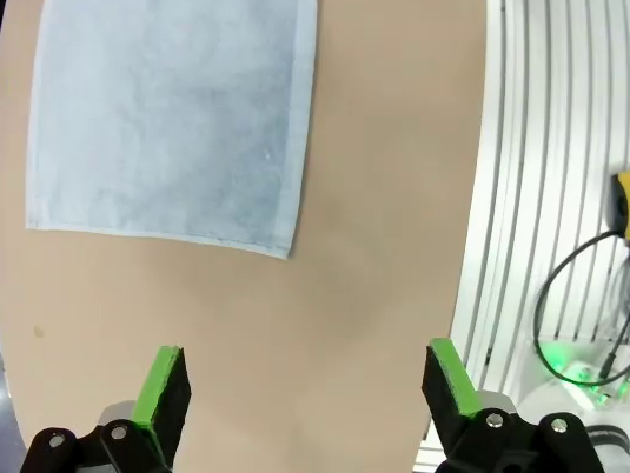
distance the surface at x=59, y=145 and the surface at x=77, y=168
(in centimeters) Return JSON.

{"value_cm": 4.1}

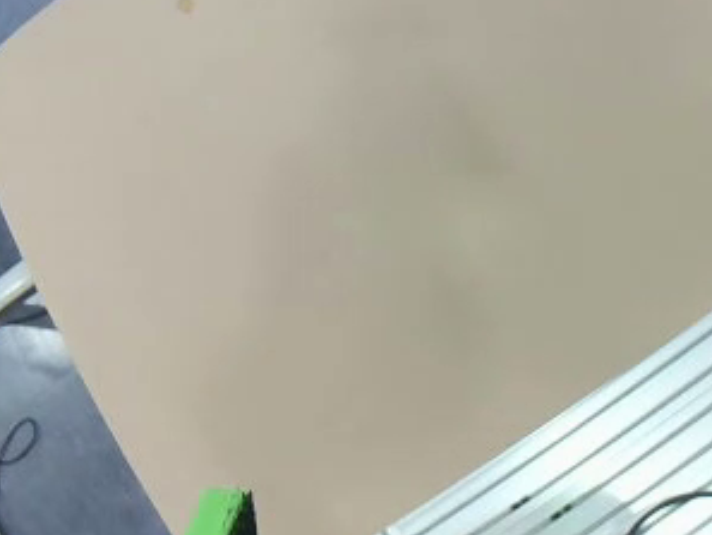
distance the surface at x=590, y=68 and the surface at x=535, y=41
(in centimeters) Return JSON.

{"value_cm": 5.3}

